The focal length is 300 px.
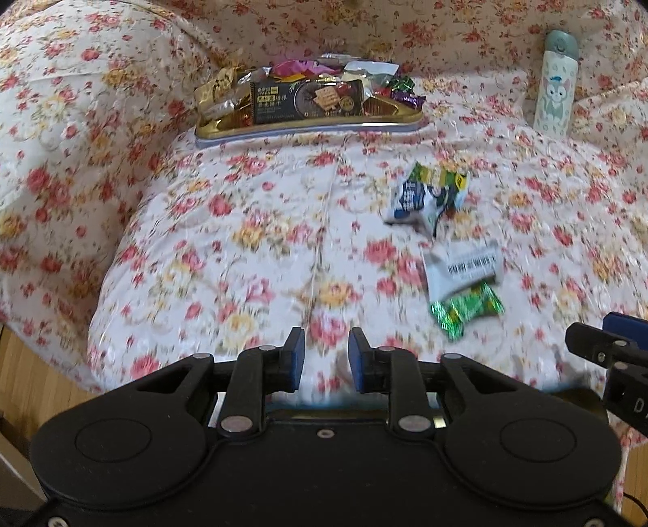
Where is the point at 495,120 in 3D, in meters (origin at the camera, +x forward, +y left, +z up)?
(0.386, -0.268, 0.229)

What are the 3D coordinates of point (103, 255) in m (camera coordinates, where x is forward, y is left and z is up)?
(0.294, 0.271, 0.011)

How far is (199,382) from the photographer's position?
7.7 cm

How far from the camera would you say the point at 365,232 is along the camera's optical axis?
0.275 m

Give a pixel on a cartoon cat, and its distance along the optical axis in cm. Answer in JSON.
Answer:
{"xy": [553, 87], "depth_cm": 31.8}

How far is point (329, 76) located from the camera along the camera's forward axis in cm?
35.2

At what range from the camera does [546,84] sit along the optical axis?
1.069ft

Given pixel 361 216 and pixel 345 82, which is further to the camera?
pixel 345 82

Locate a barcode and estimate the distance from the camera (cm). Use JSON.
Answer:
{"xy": [462, 267], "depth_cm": 22.5}

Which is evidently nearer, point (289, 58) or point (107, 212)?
point (107, 212)

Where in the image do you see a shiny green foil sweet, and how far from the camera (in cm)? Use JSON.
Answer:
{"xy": [465, 307], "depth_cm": 21.3}

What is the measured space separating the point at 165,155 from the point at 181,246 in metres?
0.185

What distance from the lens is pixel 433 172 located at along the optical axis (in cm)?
27.9

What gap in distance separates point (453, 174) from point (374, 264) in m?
0.130

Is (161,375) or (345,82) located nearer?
(161,375)

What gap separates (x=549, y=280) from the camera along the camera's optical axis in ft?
0.767

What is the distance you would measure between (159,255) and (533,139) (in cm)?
51.6

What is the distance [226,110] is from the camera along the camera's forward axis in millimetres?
341

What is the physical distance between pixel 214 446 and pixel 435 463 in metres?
0.045

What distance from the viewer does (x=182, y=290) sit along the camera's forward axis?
0.251 m

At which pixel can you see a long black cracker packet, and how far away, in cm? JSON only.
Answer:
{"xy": [307, 101], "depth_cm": 33.0}
